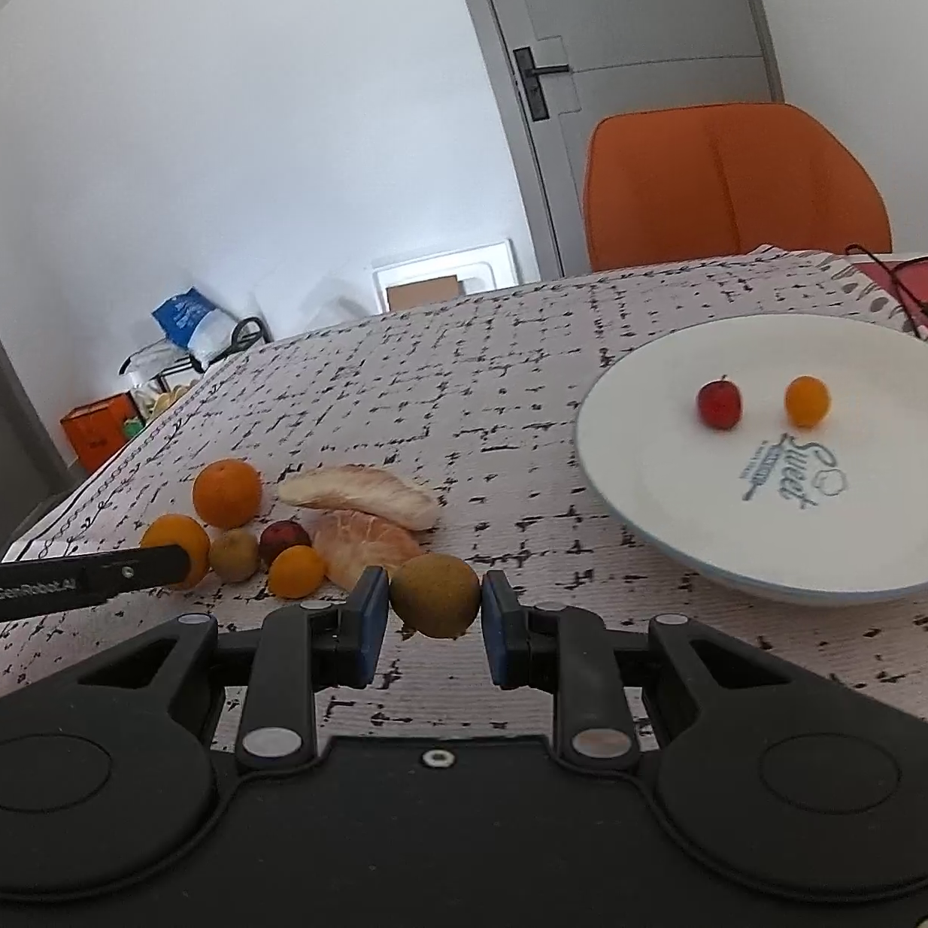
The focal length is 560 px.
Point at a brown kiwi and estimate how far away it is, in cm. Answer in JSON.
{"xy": [435, 594], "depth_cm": 12.3}
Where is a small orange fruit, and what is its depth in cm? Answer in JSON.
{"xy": [807, 400], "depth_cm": 22.7}
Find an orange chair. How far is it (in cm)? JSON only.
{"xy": [732, 177], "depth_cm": 66.7}
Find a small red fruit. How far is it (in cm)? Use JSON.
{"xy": [718, 402], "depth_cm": 24.8}
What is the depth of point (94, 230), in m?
1.869
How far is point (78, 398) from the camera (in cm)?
235.5
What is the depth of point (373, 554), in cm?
23.5
